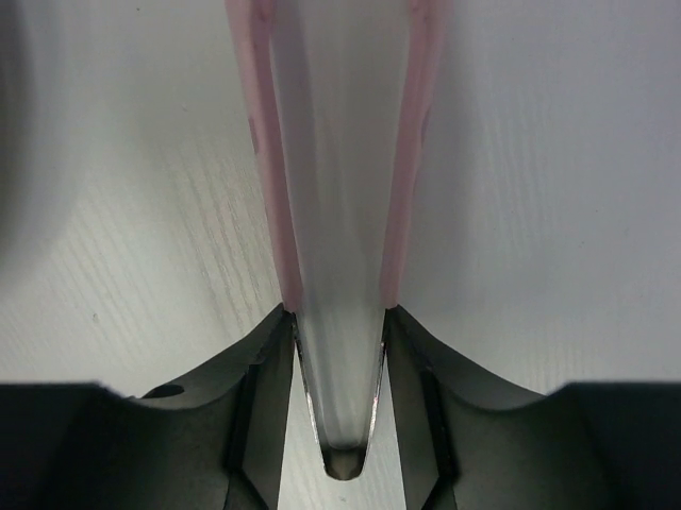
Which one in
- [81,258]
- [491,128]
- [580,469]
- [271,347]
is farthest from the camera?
[81,258]

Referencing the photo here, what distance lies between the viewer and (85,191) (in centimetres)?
13.6

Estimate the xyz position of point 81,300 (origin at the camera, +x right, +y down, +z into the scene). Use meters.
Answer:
(-0.097, 0.015, 0.152)

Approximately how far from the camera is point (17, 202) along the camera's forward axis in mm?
137

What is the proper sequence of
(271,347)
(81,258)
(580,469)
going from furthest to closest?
(81,258) → (271,347) → (580,469)

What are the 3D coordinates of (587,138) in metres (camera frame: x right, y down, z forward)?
(0.074, -0.037, 0.125)

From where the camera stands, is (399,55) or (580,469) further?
(399,55)

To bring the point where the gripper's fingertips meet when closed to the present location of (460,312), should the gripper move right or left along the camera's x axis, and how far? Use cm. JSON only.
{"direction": "right", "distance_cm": 4.3}

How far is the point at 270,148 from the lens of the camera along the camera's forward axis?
0.420 ft

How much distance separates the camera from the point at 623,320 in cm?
15.0

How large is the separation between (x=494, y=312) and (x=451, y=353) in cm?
6.0

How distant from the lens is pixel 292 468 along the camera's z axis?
0.601 ft

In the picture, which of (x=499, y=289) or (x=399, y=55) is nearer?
(x=399, y=55)

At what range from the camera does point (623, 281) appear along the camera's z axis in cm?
14.4

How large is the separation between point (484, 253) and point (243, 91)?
9.3 cm

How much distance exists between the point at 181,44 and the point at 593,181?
13.1 cm

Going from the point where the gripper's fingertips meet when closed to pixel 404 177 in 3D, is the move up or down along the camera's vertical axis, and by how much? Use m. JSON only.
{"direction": "up", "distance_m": 0.045}

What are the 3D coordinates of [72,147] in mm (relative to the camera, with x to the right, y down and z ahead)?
(-86, -35, 130)

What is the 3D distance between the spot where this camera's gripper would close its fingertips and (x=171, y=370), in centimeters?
7.2

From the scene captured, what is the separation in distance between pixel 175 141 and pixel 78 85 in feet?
0.103

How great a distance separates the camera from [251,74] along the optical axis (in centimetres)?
12.0

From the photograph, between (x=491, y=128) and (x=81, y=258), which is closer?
(x=491, y=128)

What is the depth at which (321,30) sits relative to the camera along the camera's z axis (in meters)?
0.115

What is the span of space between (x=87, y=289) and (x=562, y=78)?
0.171 m

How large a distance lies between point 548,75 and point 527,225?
0.046 meters

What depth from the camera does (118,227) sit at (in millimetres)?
140

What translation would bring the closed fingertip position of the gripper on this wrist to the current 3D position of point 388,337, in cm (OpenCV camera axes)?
(1.6, 0.6, -1.4)
